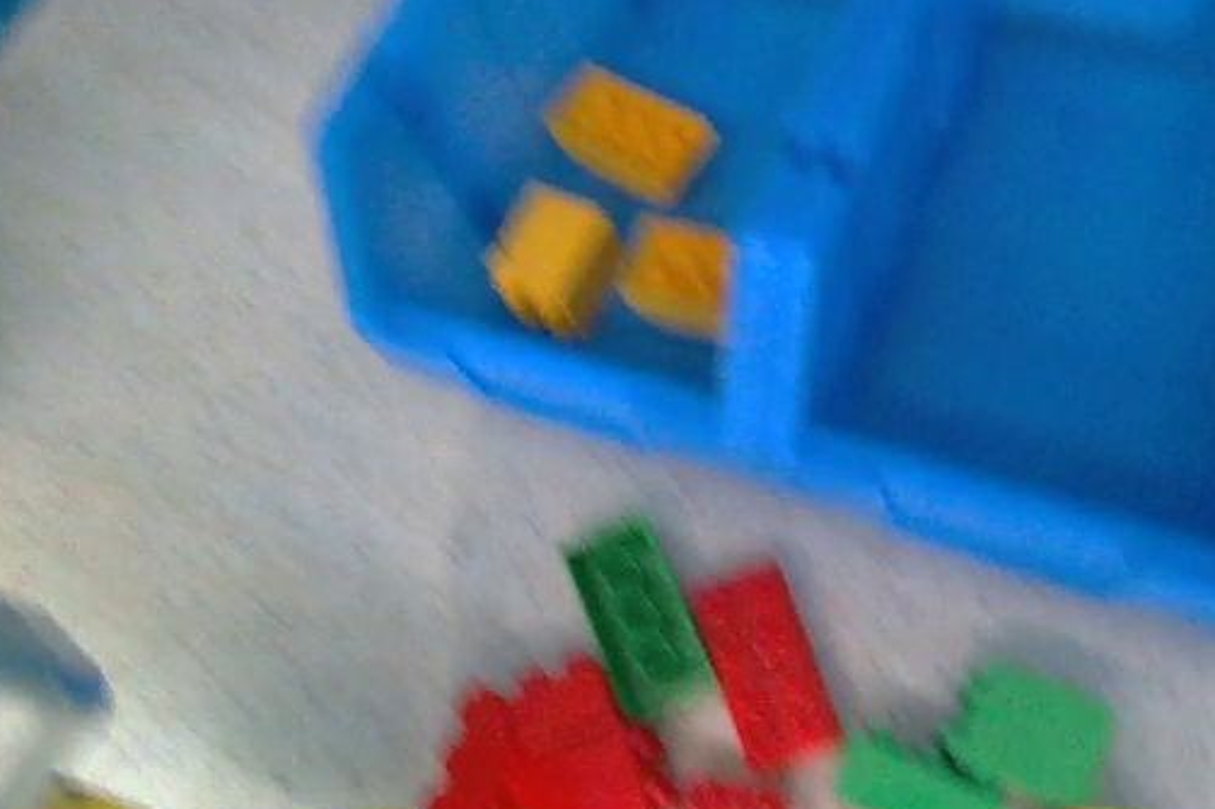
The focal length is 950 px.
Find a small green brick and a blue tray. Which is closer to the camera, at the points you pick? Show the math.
Small green brick: at (629, 588), depth ≈ 31.6 cm
Blue tray: at (1107, 208), depth ≈ 35.3 cm
Compare the depths: 31.6 < 35.3
Closer: small green brick
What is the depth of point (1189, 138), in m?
0.36
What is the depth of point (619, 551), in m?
0.32
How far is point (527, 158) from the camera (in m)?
0.38
